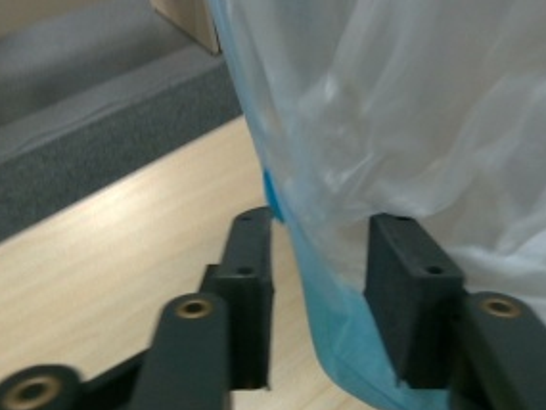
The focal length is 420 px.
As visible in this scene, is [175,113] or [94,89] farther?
[94,89]

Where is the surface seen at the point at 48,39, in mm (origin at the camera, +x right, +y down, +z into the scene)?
(-978, -724, 1863)

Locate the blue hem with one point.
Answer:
[334,320]

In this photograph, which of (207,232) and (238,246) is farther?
(207,232)

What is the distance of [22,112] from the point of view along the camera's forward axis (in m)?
1.522

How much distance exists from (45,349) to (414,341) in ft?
0.845

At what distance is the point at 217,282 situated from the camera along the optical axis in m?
0.077

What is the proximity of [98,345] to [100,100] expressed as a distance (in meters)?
1.451

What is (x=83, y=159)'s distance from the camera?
4.355 feet

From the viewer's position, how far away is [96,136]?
139.3 cm

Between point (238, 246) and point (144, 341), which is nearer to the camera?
point (238, 246)

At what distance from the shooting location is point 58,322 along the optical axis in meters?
0.272

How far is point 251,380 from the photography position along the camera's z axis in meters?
0.078

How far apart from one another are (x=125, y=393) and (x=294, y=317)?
0.201m

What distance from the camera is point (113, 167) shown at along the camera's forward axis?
129.1 centimetres

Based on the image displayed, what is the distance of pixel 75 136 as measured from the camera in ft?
4.600

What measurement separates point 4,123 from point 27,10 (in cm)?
44.1

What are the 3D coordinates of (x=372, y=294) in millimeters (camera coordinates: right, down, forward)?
(26, 23, 106)
